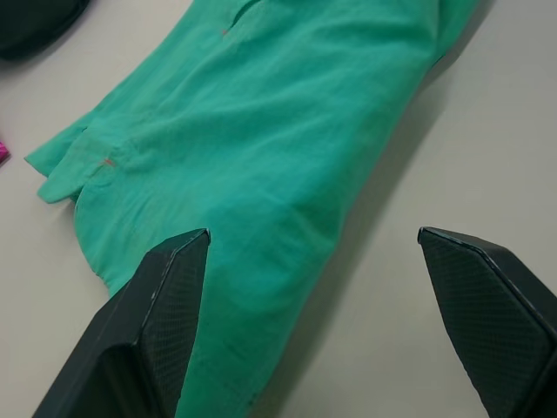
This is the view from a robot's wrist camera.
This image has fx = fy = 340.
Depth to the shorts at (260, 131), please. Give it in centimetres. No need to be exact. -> 15
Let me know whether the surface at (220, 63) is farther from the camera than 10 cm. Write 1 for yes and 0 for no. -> 1
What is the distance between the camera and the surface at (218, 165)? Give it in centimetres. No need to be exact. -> 15
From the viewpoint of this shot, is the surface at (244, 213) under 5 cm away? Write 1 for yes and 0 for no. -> 0
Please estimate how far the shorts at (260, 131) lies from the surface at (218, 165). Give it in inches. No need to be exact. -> 1
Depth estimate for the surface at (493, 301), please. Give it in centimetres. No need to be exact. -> 7
